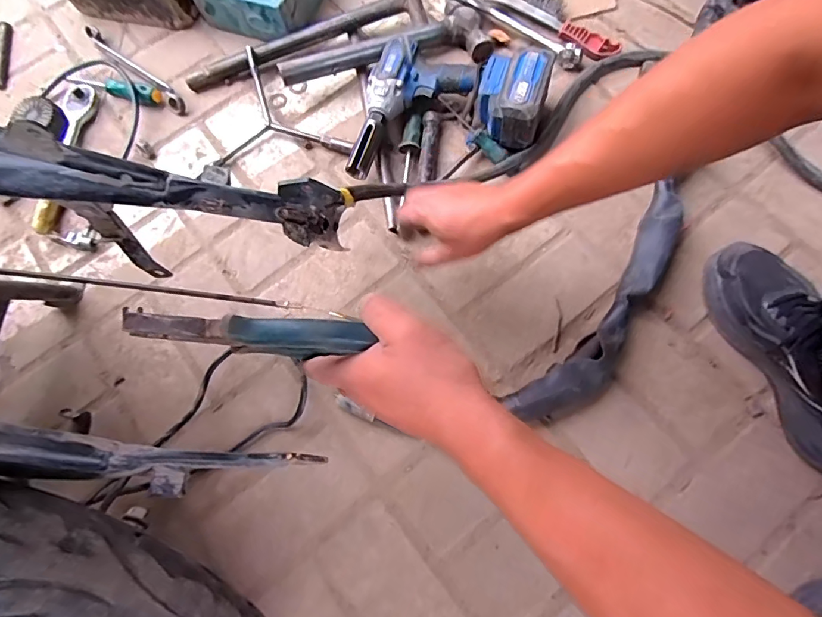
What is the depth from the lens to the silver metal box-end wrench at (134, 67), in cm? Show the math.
Edges: (85, 25), (186, 111)
True span parallel to the image plane ≈ 21.3 cm
Span in the image = √((186 - 85)² + (111 - 25)²) = 133 px
Focal length ≈ 470 px
Depth = focal length · true span / span in the image = 470 · 21.3 / 133 = 75.3 cm
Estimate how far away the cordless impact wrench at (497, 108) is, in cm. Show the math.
Edges: (365, 104), (544, 104)
True span parallel to the image plane ≈ 24.0 cm
Span in the image = 544 - 365 = 179 px
Depth = focal length · true span / span in the image = 470 · 24.0 / 179 = 63.0 cm
